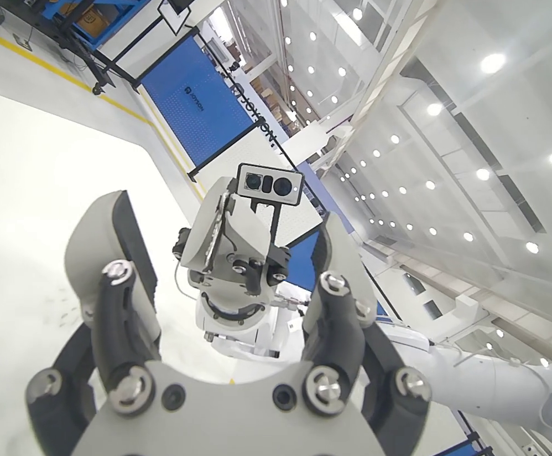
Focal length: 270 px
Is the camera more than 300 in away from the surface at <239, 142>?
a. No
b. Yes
a
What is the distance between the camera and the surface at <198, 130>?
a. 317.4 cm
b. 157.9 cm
a
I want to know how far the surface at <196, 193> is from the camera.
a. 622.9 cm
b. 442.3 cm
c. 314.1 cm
c
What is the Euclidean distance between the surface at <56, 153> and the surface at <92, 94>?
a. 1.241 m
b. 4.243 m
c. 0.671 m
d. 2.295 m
d
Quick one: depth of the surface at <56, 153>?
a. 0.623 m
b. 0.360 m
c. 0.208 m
b
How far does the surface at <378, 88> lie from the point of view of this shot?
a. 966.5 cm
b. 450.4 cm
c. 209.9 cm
b
